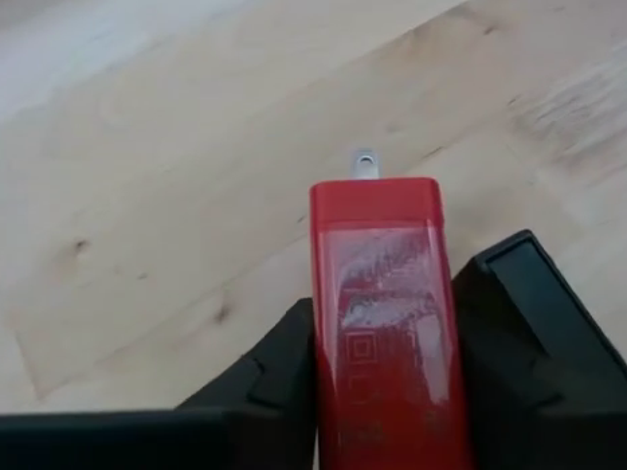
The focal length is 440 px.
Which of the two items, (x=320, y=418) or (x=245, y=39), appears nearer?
(x=320, y=418)

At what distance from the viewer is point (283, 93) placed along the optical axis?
151 mm

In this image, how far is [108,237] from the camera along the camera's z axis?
0.136 m

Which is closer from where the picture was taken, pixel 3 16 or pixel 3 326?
pixel 3 326

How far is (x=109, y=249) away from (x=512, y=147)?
13.1 cm

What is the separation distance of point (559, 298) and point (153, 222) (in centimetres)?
11.3

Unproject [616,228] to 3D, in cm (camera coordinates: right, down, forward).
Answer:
(9.2, -0.2, 12.7)

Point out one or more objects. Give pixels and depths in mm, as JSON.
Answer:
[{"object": "red block", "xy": [379, 326], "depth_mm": 78}]

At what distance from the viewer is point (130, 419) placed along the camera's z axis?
3.6cm

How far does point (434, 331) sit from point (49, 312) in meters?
0.111

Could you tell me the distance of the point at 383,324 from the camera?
0.078 meters

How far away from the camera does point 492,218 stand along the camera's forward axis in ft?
0.429

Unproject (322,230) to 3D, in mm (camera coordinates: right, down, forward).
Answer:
(2, -1, 85)

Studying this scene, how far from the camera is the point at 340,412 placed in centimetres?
7.5

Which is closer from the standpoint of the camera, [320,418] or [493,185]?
[320,418]

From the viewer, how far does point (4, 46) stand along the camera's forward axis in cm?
16.4

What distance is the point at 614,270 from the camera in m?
0.123

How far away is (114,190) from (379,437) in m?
0.112
